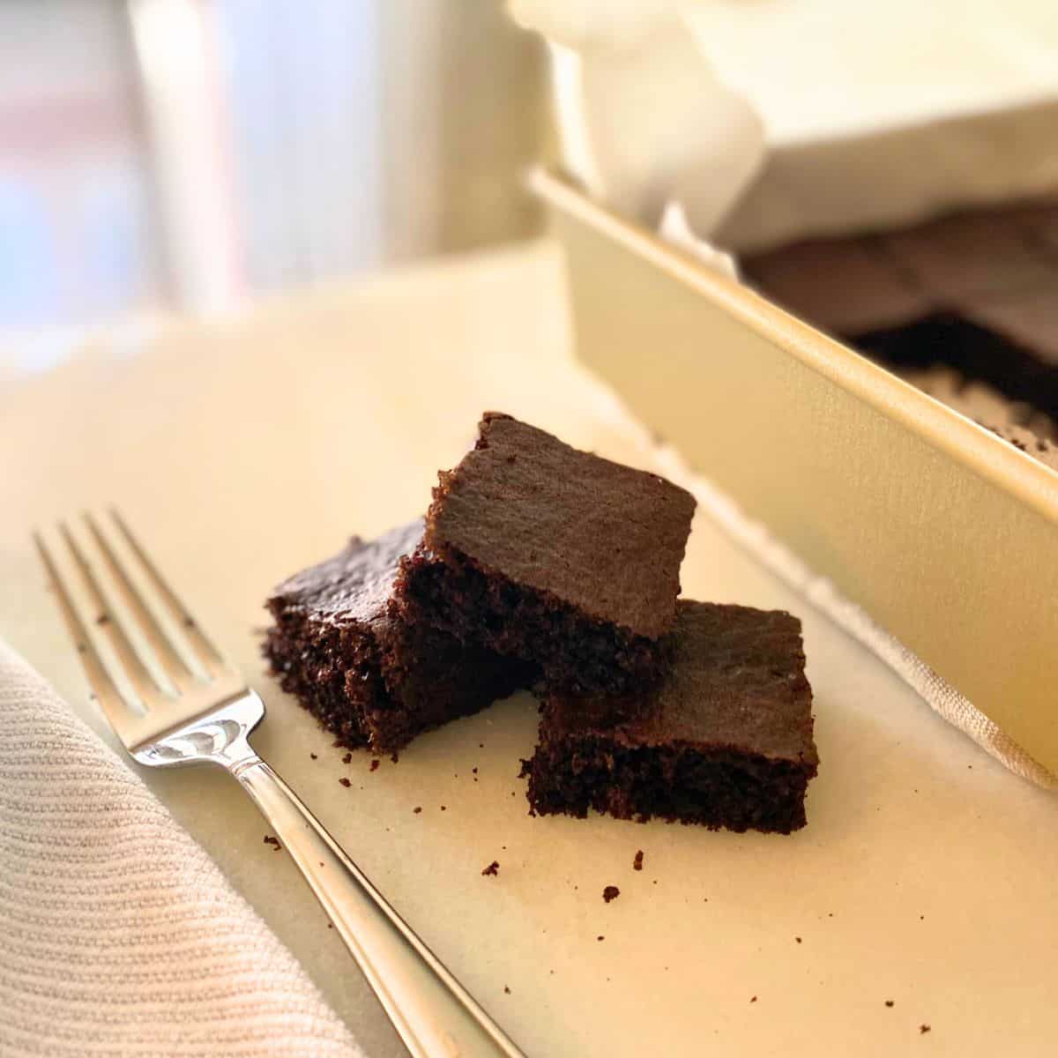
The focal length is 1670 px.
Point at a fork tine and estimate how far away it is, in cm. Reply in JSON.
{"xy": [88, 651], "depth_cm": 31.2}
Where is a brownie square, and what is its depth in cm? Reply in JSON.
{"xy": [552, 559], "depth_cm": 27.9}
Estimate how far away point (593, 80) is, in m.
0.379
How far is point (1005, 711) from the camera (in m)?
0.289
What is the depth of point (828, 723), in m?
0.303
